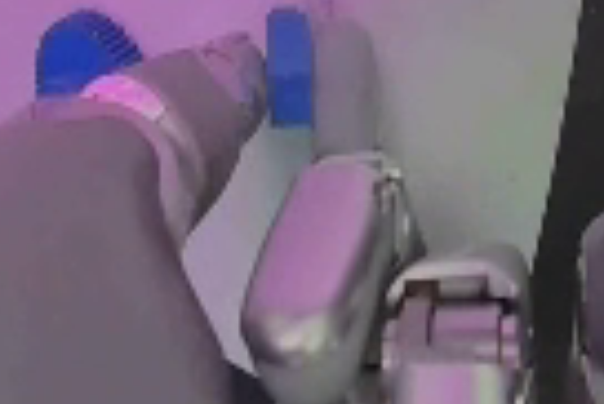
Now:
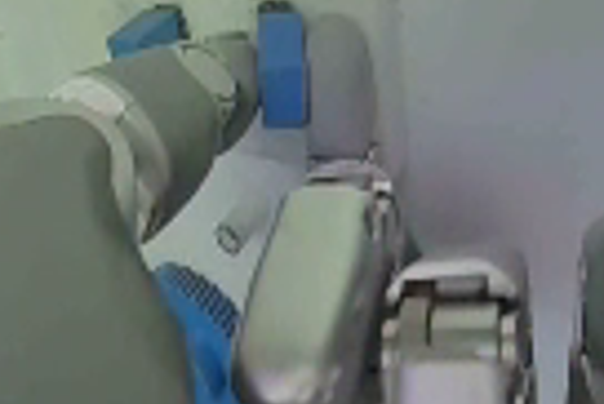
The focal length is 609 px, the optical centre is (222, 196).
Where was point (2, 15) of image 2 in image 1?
out of view
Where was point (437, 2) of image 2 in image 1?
out of view
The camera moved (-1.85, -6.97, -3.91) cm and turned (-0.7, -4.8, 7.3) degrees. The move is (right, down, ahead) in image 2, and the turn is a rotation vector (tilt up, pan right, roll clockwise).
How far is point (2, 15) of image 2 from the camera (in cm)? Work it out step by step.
In image 1: out of view, so can't triangulate
Estimated depth ≈ 23.7 cm
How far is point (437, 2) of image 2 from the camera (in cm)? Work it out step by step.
In image 1: out of view, so can't triangulate
Estimated depth ≈ 12.9 cm
